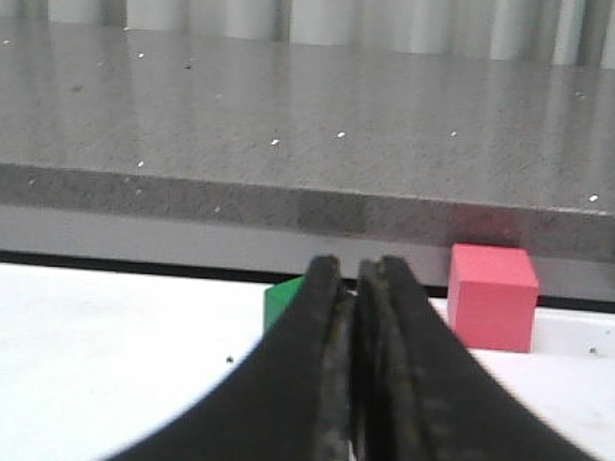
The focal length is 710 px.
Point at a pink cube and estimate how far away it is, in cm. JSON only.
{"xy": [493, 280], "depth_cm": 54.2}
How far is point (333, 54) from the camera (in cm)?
113.9
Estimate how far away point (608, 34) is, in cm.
119.7
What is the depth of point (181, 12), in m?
1.24
